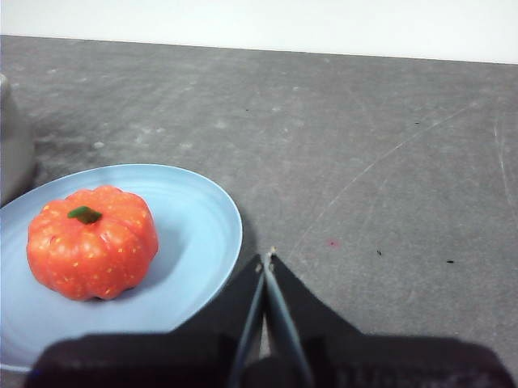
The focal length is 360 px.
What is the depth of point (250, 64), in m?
0.67
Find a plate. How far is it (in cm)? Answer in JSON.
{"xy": [197, 229], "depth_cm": 30.7}
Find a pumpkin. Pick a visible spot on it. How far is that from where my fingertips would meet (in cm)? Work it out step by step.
Where the fingertips would meet: at (265, 263), depth ≈ 13.4 cm
Pumpkin: at (91, 242), depth ≈ 22.5 cm
Ahead = object depth - fingertip depth = 22.5 - 13.4 = 9.1 cm
Right of the fingertips ≈ -10.6 cm
Down from the fingertips ≈ 0.4 cm
Total distance = √(ahead² + right² + down²) = √(9.1² + (-10.6)² + 0.4²) = 14.0 cm
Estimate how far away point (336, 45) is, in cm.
71.4
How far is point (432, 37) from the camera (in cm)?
67.0
